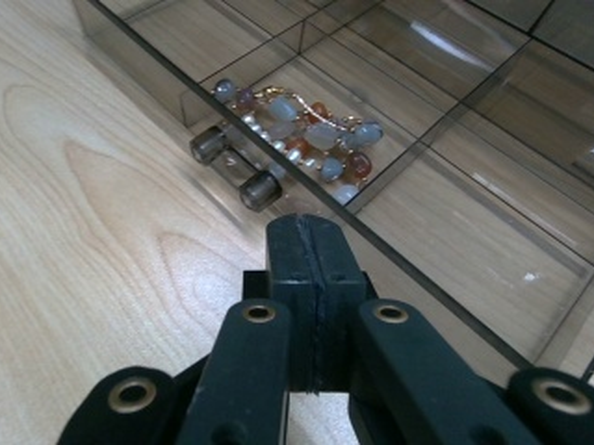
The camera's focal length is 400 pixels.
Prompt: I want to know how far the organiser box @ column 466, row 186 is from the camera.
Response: 16.1 cm

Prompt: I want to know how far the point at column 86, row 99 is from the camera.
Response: 16.0 cm

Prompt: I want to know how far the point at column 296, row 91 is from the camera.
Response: 17.6 cm

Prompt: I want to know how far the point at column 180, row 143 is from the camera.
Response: 15.4 cm

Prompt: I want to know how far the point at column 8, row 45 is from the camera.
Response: 17.0 cm

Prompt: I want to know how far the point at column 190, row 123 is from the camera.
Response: 15.7 cm

